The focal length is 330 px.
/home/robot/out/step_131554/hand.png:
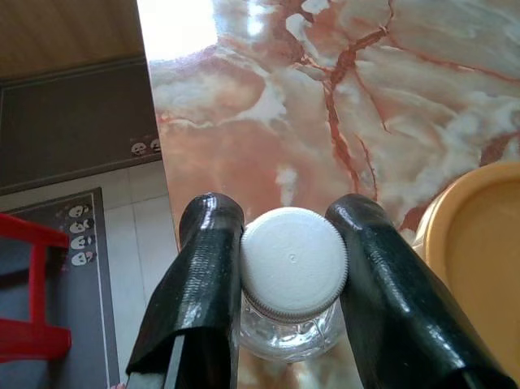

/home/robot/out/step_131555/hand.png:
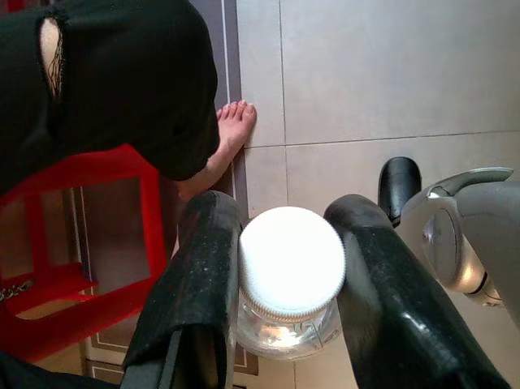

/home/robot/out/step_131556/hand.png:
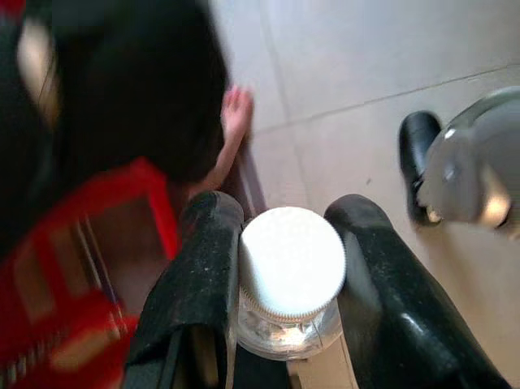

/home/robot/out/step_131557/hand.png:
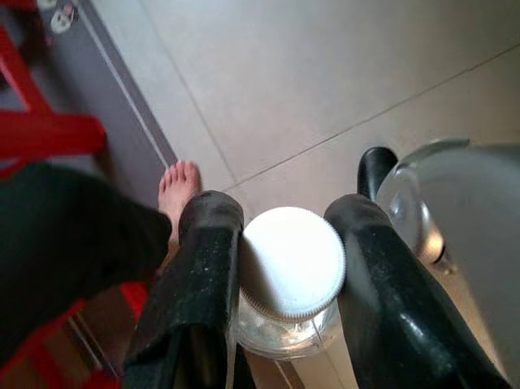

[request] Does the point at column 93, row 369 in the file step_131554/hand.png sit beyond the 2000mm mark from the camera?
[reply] No
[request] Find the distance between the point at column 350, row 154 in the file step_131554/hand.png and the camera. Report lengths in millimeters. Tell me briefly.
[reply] About 256mm.
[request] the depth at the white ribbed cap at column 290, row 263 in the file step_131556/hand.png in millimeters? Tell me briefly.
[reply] 78mm, roughly.
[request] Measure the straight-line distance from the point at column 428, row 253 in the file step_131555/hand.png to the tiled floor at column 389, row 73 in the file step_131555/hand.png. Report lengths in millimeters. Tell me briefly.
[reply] ~414mm
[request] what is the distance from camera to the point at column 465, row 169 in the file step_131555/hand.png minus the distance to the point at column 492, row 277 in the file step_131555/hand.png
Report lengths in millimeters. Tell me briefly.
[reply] 368mm behind.
